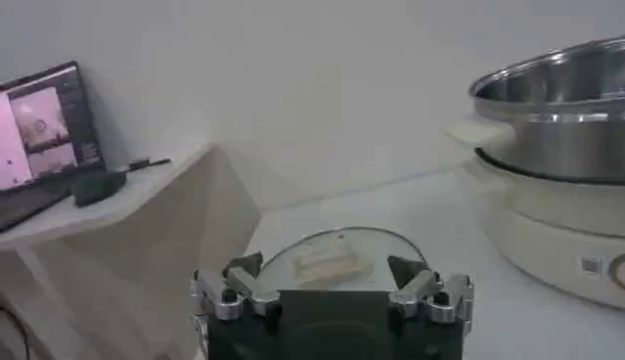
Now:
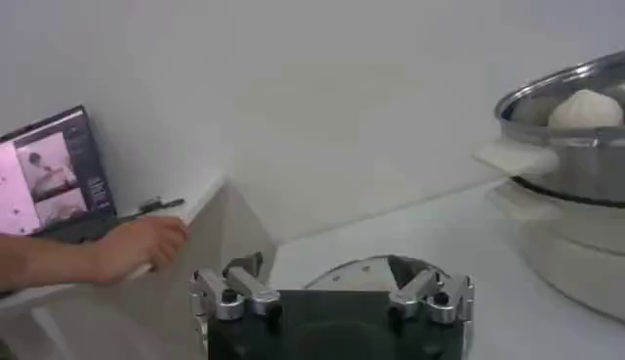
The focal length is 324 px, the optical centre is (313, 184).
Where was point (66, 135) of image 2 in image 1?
[59, 90]
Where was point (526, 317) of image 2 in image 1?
[479, 286]
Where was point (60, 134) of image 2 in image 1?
[52, 89]
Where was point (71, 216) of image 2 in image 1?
[62, 170]
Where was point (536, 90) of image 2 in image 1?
[513, 73]
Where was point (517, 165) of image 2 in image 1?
[477, 138]
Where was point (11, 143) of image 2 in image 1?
[5, 94]
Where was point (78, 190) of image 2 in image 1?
[69, 144]
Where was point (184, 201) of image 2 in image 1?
[170, 161]
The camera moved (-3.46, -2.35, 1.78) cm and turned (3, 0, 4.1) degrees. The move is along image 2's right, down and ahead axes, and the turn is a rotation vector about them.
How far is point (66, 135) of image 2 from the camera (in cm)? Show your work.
Match in image 1: (59, 90)
Lens distortion: small
Without the rotation = (59, 90) rotated by (-3, 0, -4.1) degrees = (57, 126)
Disparity in x = 57 - 66 = -9 px, too small to triangulate
Estimated depth ~ 70.9 cm
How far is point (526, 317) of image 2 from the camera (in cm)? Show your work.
Match in image 1: (479, 286)
Lens distortion: small
Without the rotation = (479, 286) rotated by (-3, 0, -4.1) degrees = (489, 293)
Disparity in x = 489 - 526 = -37 px
Pixels from centre = 489 - 313 = 176 px
Depth = (focal length * move right - pixels from centre * move ahead) / disparity = (324 * (-3.46) - 176 * 1.78) / (-37) = (-1121.04 - 313.28) / (-37) = -1434.32 / (-37) = 38.8 cm
